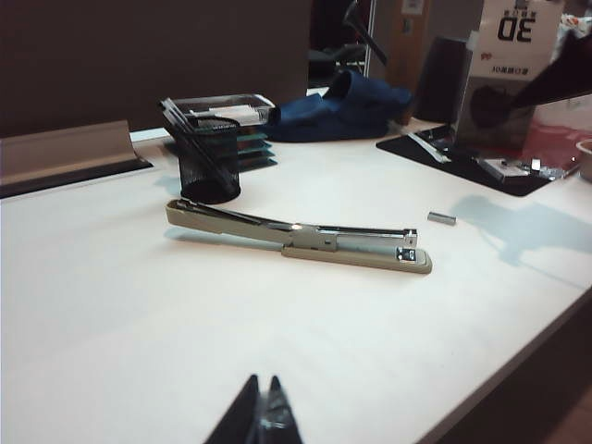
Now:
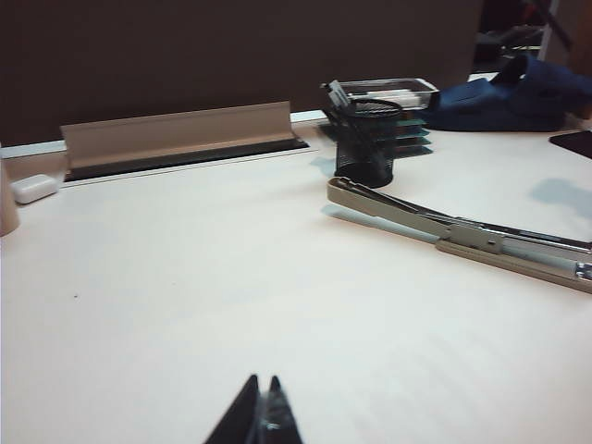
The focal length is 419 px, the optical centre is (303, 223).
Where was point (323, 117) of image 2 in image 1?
[167, 135]
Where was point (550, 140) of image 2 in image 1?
[377, 145]
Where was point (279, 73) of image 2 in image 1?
[112, 92]
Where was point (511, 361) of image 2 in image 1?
[349, 348]
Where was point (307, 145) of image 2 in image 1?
[150, 165]
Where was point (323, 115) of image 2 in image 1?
[166, 133]
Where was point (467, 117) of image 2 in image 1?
[306, 128]
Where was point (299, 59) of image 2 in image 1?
[132, 77]
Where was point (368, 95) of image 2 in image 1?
[210, 112]
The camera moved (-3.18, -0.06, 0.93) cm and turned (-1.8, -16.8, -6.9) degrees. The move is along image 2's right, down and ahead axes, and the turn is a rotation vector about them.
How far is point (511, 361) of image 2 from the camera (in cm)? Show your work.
Same point in image 1: (349, 348)
Lens distortion: small
Corrected for the turn = (349, 348) rotated by (1.8, 16.8, 6.9) degrees = (464, 355)
Shift in x = 464 − 511 = -47 px
Pixels from centre = 464 − 303 = 161 px
Depth = (focal length × move right − pixels from centre × move ahead) / shift = (419 × (-3.18) − 161 × 0.93) / (-47) = (-1332.42 − 149.73) / (-47) = -1482.15 / (-47) = 31.5 cm
